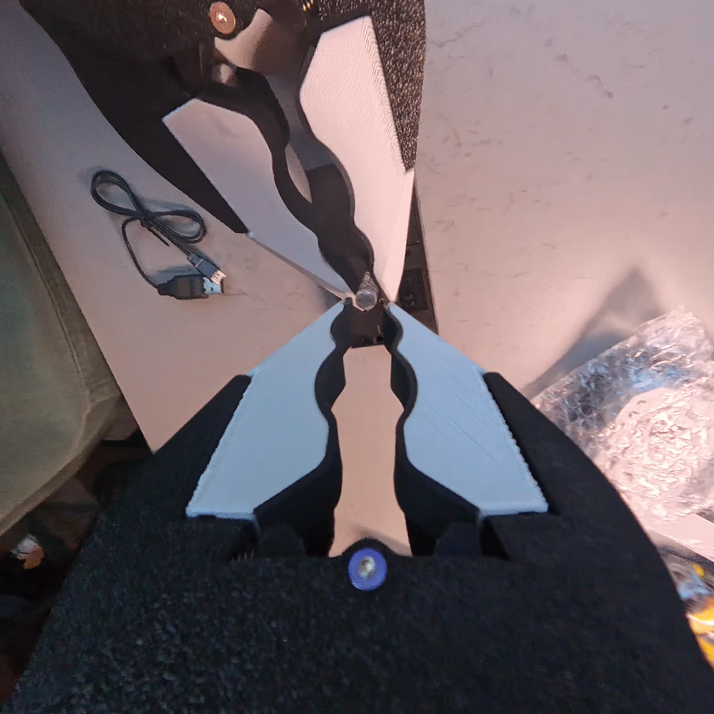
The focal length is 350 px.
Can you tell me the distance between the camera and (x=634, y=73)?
154 mm

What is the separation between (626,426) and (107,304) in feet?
1.189

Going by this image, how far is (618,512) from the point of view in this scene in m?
0.063

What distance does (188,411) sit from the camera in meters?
0.314

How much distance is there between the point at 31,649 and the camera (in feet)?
4.390

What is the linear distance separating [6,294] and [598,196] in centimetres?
35.9

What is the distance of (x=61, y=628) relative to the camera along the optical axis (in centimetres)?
5.2

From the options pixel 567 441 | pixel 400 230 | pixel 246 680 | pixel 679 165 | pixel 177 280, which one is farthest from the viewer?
pixel 177 280

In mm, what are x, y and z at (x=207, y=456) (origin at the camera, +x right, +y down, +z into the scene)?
(-30, 20, 75)

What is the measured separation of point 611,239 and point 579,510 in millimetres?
187

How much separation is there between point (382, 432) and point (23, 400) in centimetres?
25.0

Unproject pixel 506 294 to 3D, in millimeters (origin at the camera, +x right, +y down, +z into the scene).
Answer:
(93, -39, 215)

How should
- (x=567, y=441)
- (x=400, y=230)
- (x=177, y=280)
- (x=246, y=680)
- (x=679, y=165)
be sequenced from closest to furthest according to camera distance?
(x=246, y=680) → (x=567, y=441) → (x=400, y=230) → (x=679, y=165) → (x=177, y=280)

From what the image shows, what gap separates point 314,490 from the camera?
70 millimetres

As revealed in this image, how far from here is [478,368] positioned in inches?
3.83

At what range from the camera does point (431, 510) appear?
0.071 meters

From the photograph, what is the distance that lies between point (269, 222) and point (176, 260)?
0.151 meters

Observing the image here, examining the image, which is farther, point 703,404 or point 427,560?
point 703,404

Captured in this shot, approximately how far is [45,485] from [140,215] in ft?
0.754

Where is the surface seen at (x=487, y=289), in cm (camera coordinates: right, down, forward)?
(8.2, -4.2, 21.6)

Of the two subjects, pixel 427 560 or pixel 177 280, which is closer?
pixel 427 560

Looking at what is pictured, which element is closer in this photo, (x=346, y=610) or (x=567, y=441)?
(x=346, y=610)

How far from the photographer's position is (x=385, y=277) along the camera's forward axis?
149 millimetres
